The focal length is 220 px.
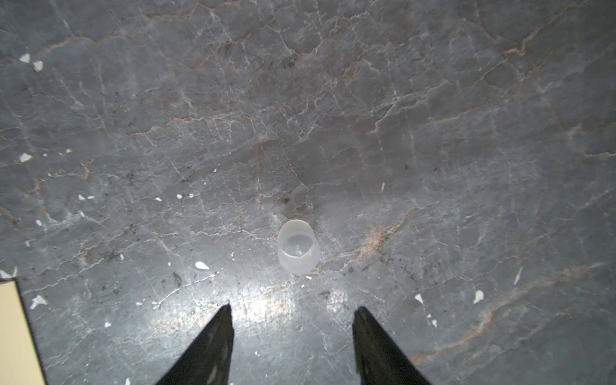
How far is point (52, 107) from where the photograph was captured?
130 millimetres

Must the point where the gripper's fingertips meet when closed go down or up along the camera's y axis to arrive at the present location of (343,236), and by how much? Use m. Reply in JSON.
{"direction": "up", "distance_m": 0.021}

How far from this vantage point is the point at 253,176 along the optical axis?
0.142 meters

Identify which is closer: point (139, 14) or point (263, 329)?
point (139, 14)

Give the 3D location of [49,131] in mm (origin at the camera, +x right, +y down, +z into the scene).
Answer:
(-149, -36, 131)

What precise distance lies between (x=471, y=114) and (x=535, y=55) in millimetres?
53

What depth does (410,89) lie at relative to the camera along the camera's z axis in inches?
5.53

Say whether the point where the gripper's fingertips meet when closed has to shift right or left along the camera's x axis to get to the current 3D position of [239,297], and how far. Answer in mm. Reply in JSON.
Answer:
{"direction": "left", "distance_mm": 38}

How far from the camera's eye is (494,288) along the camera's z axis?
16.5 centimetres

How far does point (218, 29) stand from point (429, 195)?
170 millimetres

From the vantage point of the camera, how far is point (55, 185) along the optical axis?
13.6 centimetres

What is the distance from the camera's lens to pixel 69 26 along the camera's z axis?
0.124 metres

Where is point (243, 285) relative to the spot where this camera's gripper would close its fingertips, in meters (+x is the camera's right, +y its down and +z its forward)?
(-0.035, 0.011, 0.058)

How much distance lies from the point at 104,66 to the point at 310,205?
14.7 centimetres

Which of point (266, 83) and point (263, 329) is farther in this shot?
point (263, 329)

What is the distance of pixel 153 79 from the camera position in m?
0.131

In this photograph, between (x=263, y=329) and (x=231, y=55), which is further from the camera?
(x=263, y=329)

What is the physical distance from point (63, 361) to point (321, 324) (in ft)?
0.611

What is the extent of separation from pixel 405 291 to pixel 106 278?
212 millimetres

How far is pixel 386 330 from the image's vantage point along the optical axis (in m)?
0.165

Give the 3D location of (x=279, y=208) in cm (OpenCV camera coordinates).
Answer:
(-1.0, 1.0, 14.6)

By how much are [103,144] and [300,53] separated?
133mm

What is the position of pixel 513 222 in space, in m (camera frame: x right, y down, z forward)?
(0.161, 0.020, 0.158)

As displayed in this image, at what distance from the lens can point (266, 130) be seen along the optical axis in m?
0.139

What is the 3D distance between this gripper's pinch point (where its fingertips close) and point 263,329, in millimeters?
80
